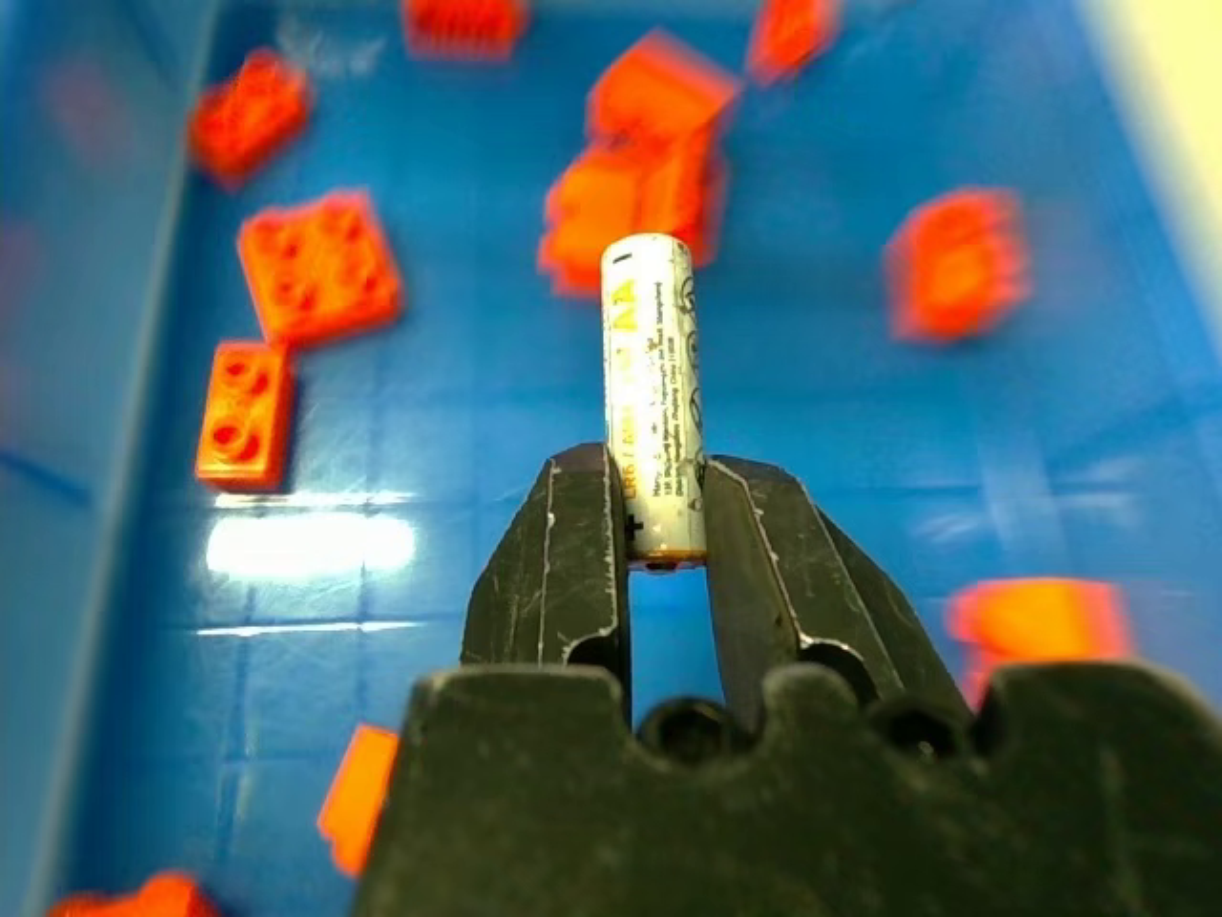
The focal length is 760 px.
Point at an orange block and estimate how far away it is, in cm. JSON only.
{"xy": [243, 440], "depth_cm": 15.5}
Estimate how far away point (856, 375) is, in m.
0.19
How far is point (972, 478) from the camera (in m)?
0.18
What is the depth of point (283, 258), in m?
0.17
